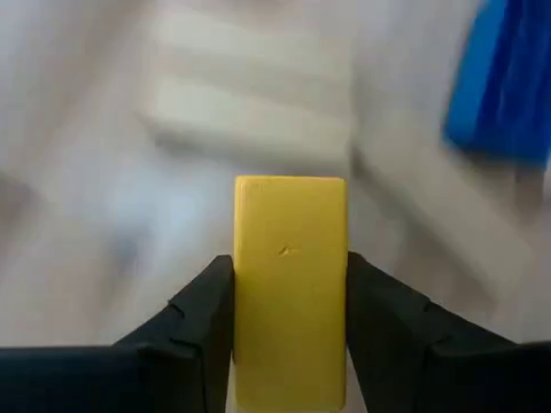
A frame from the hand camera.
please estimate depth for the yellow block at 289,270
Depth: 9.3 centimetres.

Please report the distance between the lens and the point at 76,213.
13.5 centimetres, roughly.

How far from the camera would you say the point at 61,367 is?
3.4 centimetres.

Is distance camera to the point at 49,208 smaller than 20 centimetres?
Yes.

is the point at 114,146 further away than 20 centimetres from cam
No.

